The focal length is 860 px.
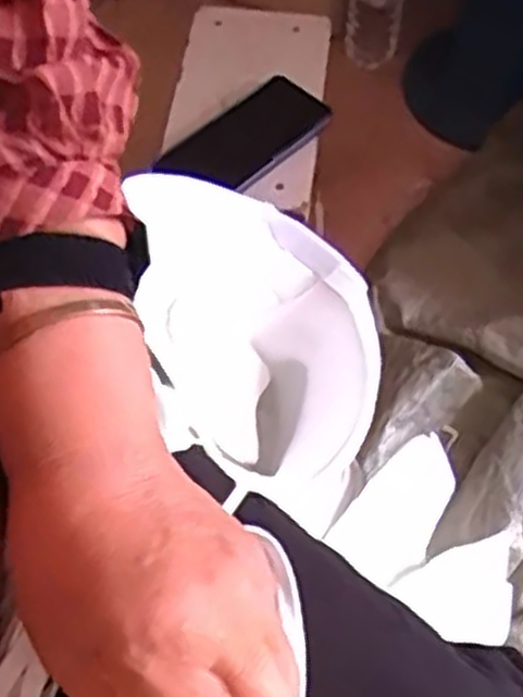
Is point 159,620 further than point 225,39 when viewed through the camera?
No

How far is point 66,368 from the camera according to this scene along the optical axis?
1.011 ft

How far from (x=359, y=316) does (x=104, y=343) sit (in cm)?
27.7

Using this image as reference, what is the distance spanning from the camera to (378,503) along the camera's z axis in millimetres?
740

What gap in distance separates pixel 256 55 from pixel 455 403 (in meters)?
0.403

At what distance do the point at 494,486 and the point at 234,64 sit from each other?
48.0 cm

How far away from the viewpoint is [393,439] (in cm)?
84.5

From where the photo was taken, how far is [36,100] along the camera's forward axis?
301 mm

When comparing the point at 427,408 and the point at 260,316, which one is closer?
the point at 260,316

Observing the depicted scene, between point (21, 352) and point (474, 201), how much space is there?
2.634 feet

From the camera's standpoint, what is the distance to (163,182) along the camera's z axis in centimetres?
49.2

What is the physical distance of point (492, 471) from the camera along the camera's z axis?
2.705ft

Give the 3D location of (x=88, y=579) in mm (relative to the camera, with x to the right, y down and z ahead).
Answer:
(-54, 73, 269)

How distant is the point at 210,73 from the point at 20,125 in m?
0.584

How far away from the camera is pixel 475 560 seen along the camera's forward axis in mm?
704

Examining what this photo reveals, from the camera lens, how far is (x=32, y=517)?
293 mm

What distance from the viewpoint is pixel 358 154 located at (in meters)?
1.026

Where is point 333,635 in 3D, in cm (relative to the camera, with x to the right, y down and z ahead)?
(2.9, 11.8, 34.8)

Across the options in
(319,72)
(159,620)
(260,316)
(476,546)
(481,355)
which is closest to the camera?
(159,620)

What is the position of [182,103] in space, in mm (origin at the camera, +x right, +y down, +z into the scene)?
(-79, -242, 867)

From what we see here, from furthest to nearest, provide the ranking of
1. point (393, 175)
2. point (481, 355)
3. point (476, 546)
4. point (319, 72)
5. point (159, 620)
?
point (393, 175)
point (481, 355)
point (319, 72)
point (476, 546)
point (159, 620)

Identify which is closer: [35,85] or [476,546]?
[35,85]

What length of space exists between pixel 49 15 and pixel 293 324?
0.304m
